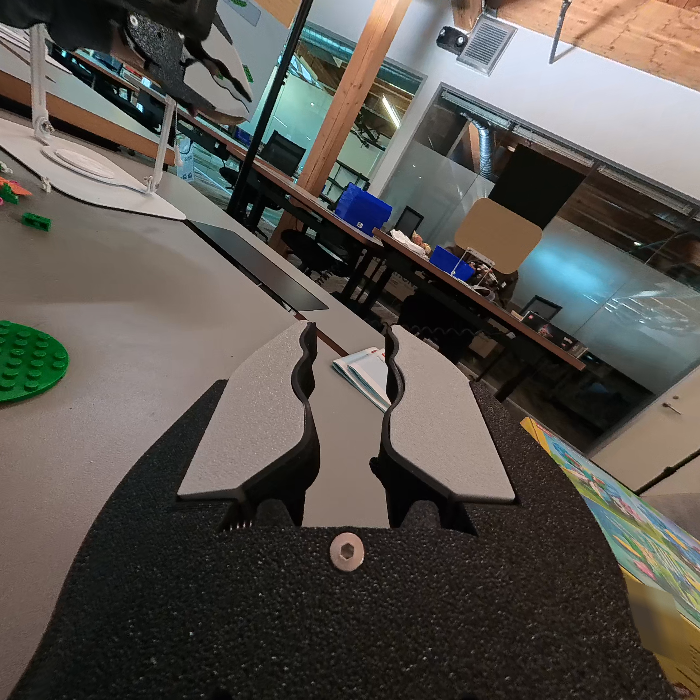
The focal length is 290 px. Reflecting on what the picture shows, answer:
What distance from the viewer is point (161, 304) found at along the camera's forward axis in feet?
0.86

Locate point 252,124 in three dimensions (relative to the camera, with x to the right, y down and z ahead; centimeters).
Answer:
(-144.5, -332.8, 433.4)

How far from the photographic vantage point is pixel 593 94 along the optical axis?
8.986 feet

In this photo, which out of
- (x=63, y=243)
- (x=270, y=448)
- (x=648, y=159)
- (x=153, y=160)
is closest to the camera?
(x=270, y=448)

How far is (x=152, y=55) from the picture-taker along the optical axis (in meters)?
0.27

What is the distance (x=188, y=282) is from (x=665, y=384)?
420.3cm

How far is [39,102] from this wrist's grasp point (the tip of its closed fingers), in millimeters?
566

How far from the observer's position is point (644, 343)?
9.602 ft

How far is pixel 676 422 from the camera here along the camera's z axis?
2892mm

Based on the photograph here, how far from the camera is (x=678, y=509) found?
1.73m

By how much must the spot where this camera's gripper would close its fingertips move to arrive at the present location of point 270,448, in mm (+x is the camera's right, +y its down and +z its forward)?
(-20, 34, -72)

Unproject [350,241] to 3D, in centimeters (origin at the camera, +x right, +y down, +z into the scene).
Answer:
(0.1, -66.0, 178.1)

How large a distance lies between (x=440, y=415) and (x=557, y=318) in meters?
3.83

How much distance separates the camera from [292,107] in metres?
4.20

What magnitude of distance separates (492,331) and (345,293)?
103.6 centimetres

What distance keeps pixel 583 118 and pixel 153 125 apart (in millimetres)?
4110

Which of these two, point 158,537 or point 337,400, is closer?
point 158,537

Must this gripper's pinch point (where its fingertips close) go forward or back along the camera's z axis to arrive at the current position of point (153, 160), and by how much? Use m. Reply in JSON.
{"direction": "forward", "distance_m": 0.507}

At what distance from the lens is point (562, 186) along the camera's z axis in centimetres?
116.5

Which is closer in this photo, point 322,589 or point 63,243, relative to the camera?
point 322,589

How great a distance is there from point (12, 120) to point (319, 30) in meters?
5.07

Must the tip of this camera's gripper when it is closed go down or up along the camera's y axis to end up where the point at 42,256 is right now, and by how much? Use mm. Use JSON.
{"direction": "up", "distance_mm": 63}

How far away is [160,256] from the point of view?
329 mm

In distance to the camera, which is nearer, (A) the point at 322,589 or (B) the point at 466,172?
(A) the point at 322,589

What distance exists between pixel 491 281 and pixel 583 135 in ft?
8.08

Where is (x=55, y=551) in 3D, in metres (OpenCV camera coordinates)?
(-0.108, 0.074, 0.108)

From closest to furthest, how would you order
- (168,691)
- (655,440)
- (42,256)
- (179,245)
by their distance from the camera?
(168,691), (42,256), (179,245), (655,440)
